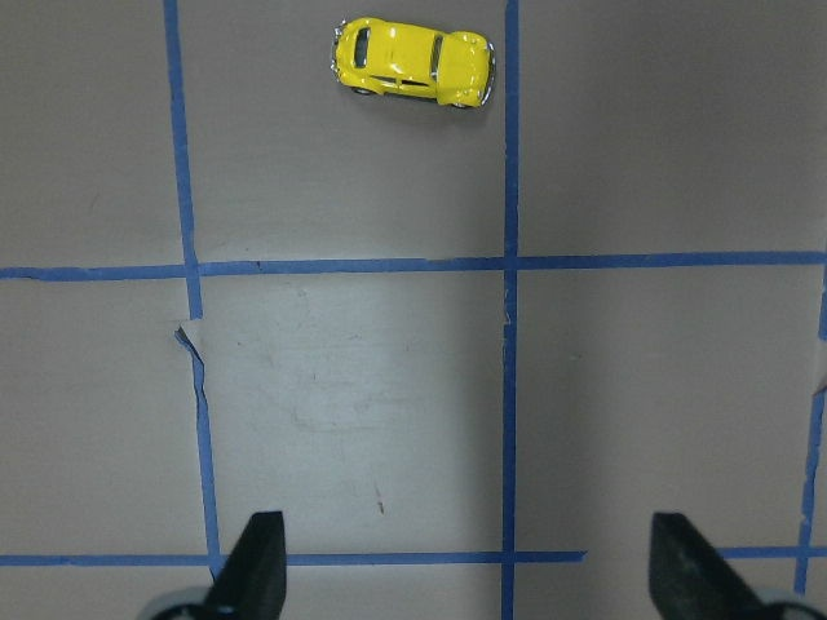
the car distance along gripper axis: 26.8 cm
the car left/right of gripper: Left
